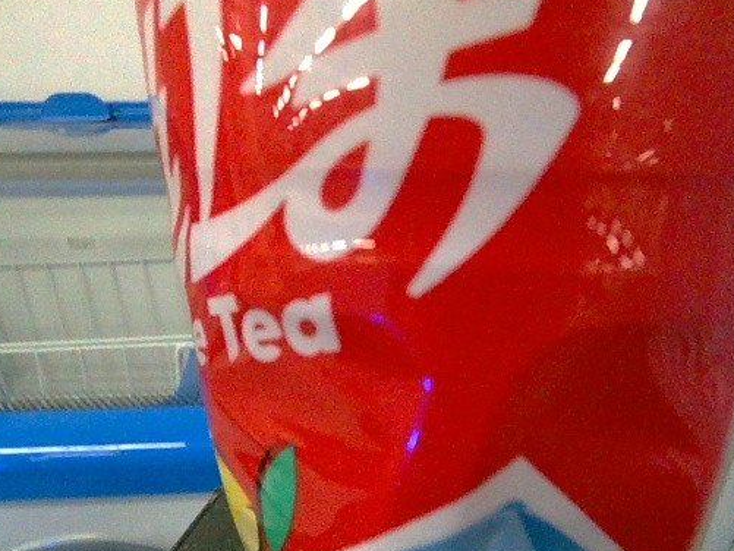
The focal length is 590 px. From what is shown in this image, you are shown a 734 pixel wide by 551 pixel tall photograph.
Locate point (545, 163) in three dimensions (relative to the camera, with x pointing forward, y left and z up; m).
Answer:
(0.060, -0.018, 0.011)

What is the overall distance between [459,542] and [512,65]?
0.161ft

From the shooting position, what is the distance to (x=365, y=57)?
5.9 centimetres

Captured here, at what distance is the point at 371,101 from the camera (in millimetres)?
59

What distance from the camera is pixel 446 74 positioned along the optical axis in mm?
58

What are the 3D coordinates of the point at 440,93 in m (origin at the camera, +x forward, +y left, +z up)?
(0.059, -0.007, 0.018)

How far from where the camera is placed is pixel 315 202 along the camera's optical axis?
6.2 centimetres

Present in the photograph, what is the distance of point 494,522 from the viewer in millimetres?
61

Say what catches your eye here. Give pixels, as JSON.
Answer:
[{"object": "drink", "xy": [472, 229]}]

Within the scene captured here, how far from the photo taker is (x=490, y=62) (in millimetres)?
58

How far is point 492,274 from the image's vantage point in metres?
0.061

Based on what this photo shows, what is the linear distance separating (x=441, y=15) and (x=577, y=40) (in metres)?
0.014

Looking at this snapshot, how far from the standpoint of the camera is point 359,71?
5.9 centimetres

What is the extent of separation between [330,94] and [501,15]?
0.060 ft
